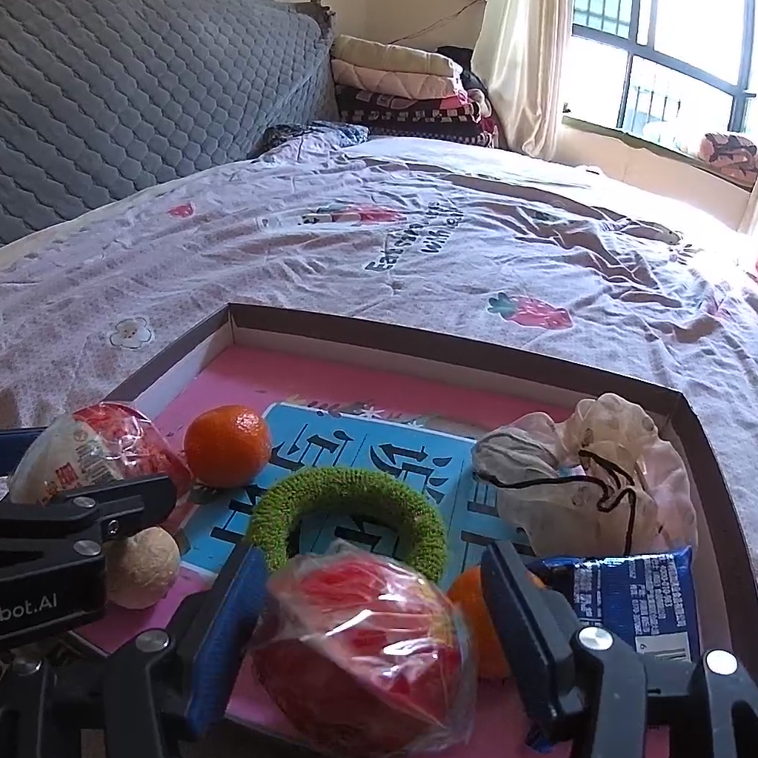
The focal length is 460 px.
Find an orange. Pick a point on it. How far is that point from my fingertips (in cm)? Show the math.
Where the fingertips would meet: at (381, 559), depth: about 12.9 cm
Orange: at (227, 441), depth: about 18.8 cm
Ahead = object depth - fingertip depth = 18.8 - 12.9 = 5.9 cm
Right of the fingertips: about -6.5 cm
Down from the fingertips: about -3.3 cm
Straight-line distance = sqrt(ahead^2 + right^2 + down^2) = sqrt(5.9^2 + (-6.5)^2 + (-3.3)^2) = 9.4 cm
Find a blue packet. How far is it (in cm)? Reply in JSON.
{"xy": [642, 599], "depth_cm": 12.5}
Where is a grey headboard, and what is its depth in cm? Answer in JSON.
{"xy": [67, 100], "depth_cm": 49.3}
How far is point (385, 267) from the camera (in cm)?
40.7
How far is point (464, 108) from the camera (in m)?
1.437
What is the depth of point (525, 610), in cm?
8.4
